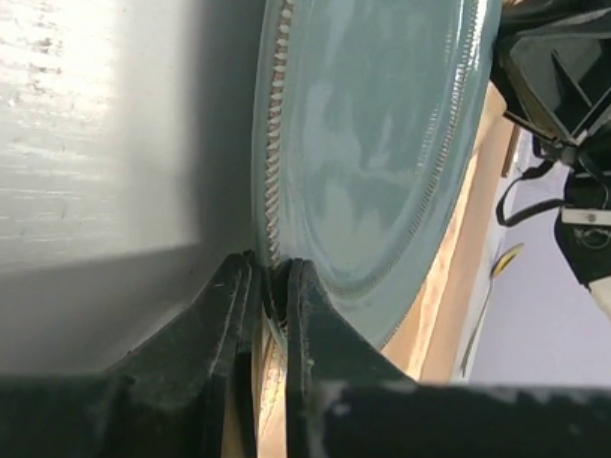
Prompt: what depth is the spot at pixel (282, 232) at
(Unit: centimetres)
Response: 14.3 cm.

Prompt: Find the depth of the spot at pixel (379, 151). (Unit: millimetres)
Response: 212 mm.

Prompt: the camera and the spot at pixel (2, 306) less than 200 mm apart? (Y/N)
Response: Y.

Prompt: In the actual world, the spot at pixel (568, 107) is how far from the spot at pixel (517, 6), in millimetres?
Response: 65 mm.

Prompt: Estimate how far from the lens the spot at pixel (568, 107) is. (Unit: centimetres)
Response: 33.0 cm.

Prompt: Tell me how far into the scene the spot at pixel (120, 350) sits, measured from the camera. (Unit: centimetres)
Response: 12.0 cm.

